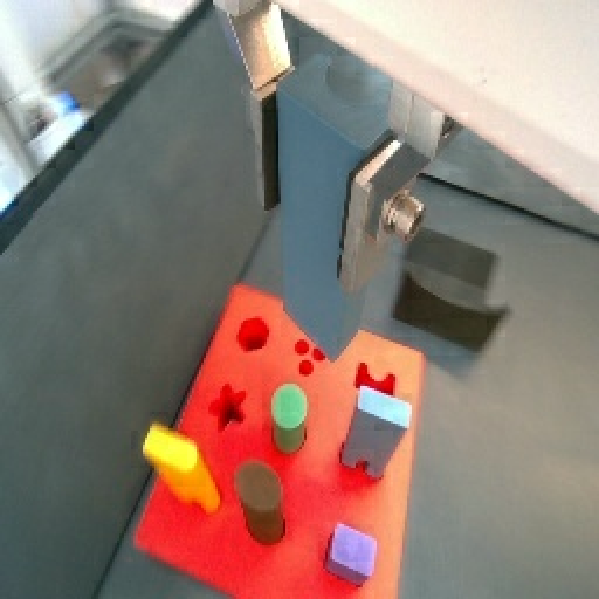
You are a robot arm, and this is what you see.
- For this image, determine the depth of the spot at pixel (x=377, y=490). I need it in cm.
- I'd say 34.6 centimeters.
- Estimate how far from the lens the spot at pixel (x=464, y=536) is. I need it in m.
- About 0.374 meters.
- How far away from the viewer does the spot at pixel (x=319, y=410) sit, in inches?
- Around 15.0 inches.
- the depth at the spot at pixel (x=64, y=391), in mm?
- That's 342 millimeters.
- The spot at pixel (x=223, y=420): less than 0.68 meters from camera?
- yes
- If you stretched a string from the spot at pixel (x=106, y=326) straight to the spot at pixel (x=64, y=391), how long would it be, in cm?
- ~6.1 centimeters
